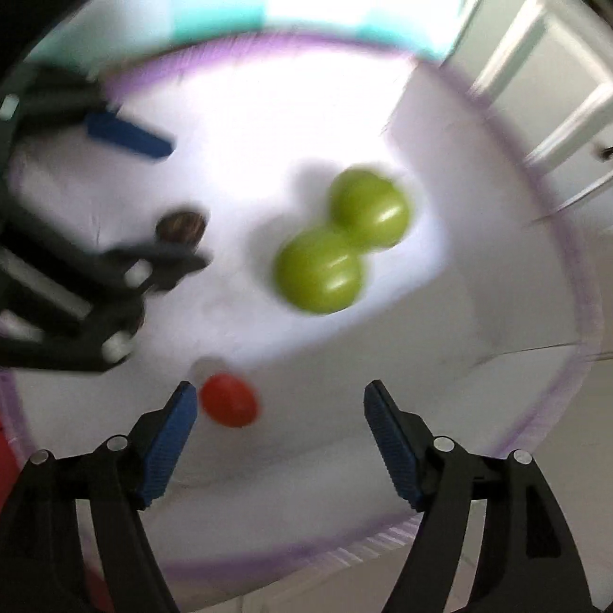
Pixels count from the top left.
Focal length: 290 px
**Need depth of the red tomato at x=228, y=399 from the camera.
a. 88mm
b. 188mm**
b

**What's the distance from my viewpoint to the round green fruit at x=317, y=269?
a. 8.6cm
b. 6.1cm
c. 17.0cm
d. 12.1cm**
c

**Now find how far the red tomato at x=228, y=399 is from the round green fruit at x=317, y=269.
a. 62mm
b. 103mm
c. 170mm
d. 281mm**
b

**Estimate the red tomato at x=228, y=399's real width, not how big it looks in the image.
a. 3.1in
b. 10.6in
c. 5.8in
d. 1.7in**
d

